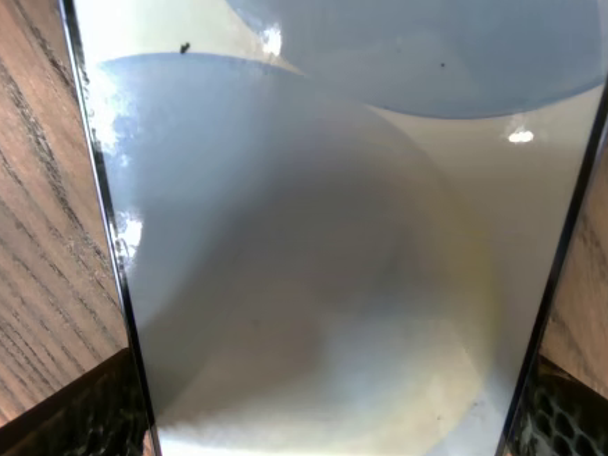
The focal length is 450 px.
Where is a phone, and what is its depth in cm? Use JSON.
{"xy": [347, 111], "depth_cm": 6.4}
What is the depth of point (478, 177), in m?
0.067
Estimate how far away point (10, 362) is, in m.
0.098
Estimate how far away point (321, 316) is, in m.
0.078
